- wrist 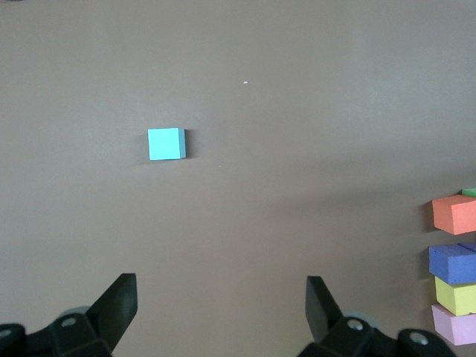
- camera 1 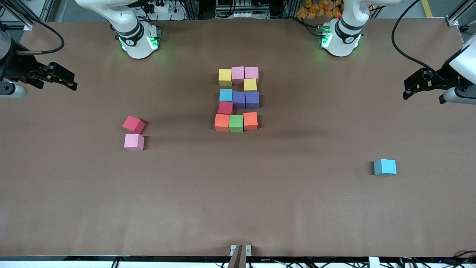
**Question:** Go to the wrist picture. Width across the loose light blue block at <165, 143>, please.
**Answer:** 2.8 in

